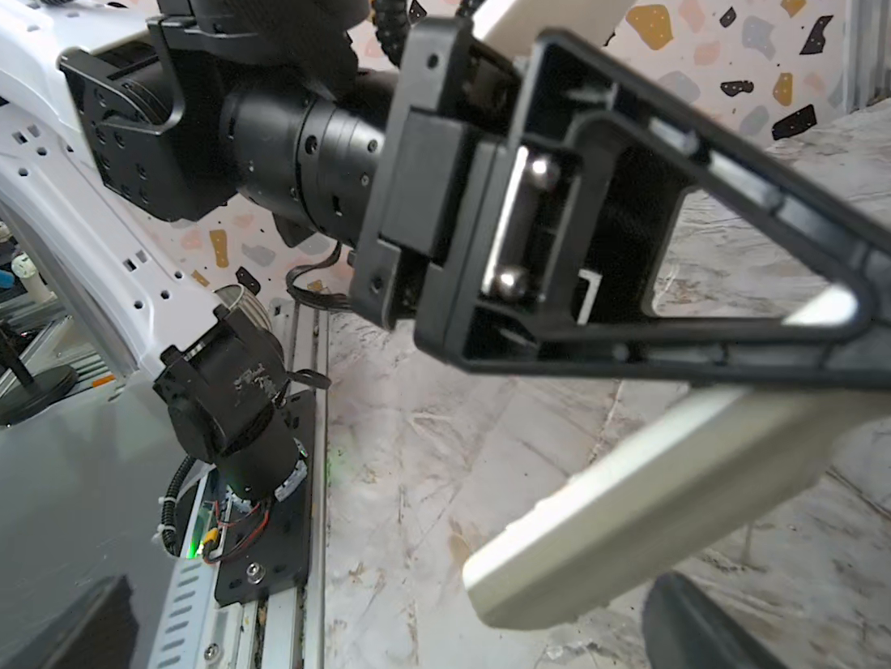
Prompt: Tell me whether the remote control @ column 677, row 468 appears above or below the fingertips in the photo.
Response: above

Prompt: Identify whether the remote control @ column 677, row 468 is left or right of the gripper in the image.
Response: right

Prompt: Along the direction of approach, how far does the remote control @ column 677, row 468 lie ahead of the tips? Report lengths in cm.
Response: 1.8 centimeters

